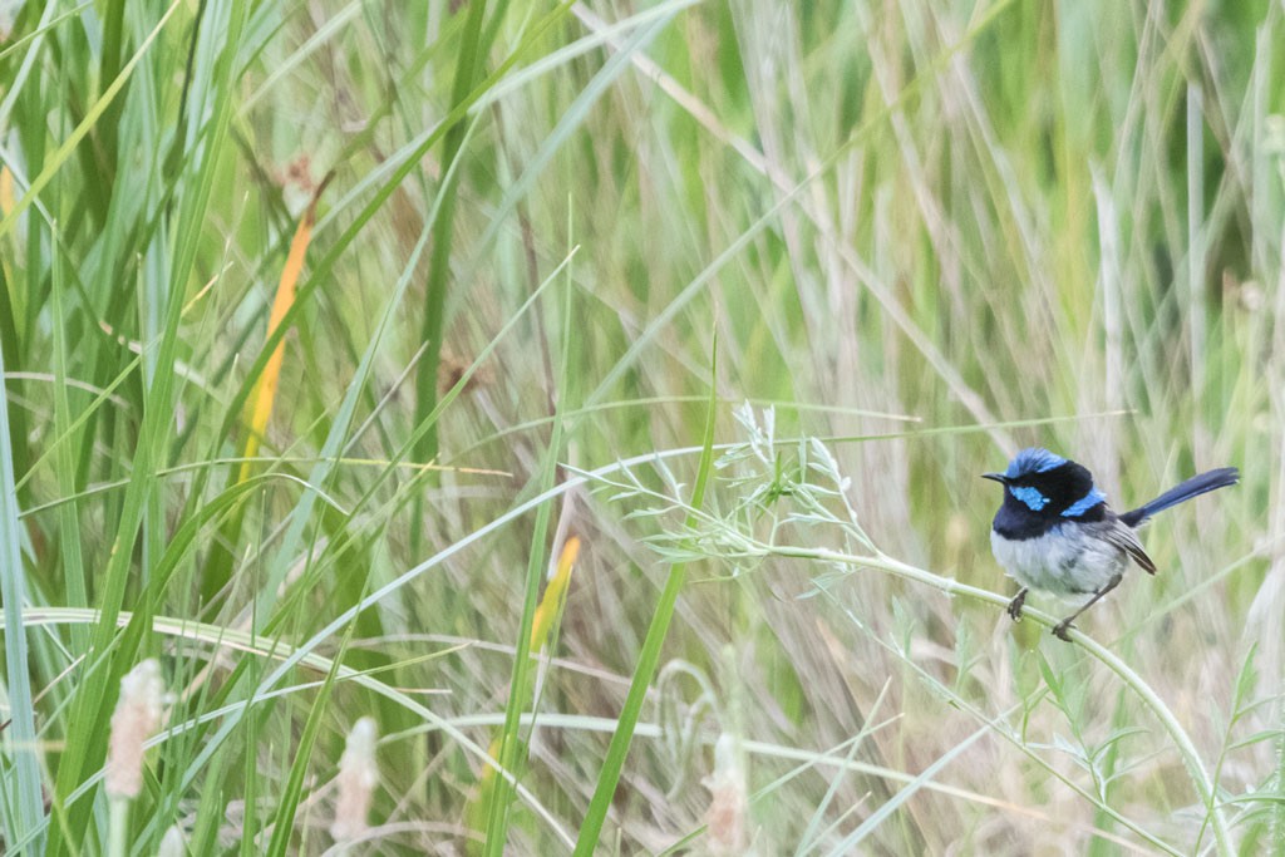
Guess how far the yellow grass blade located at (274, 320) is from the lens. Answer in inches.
40.7 in.
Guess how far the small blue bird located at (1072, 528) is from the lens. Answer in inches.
38.9 in.
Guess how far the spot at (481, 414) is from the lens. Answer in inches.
45.4 in.
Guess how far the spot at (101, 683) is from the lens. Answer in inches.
32.9 in.
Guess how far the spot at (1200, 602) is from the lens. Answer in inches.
44.9 in.
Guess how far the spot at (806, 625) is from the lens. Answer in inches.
44.4 in.
